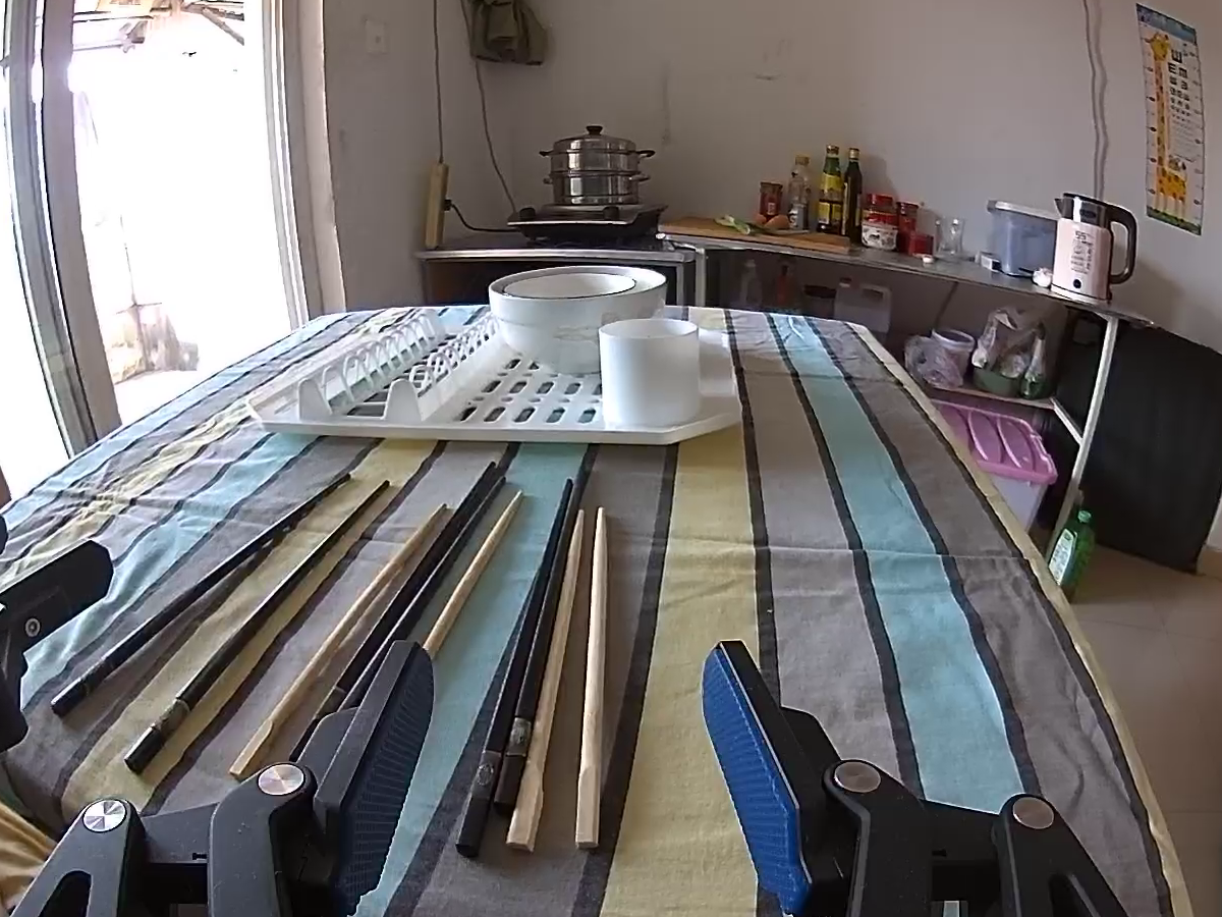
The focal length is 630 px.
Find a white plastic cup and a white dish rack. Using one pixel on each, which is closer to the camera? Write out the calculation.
White plastic cup: at (649, 360), depth ≈ 38.8 cm
White dish rack: at (474, 365), depth ≈ 54.3 cm
Compare the depths: 38.8 < 54.3
Answer: white plastic cup
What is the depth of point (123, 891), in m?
0.05
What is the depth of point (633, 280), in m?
0.54
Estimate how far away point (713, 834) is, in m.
0.17
